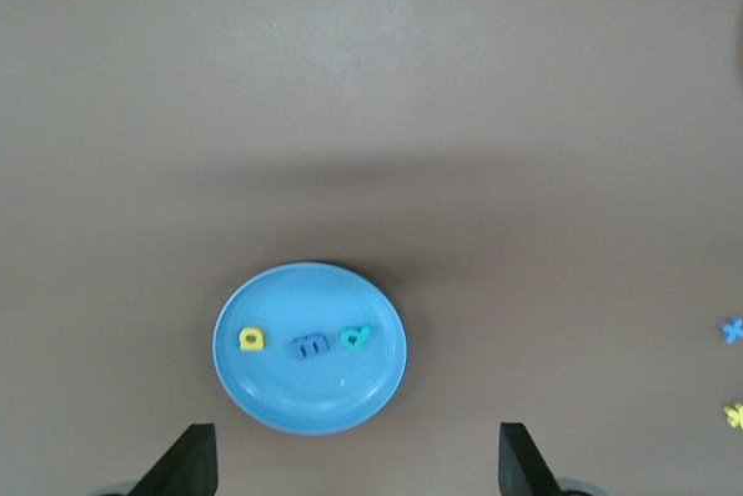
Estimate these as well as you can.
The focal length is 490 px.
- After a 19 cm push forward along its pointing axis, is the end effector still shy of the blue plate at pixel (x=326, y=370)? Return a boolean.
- True
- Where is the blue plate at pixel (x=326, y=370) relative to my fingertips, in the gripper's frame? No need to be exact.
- Go 6 cm left, 10 cm down and 35 cm forward.
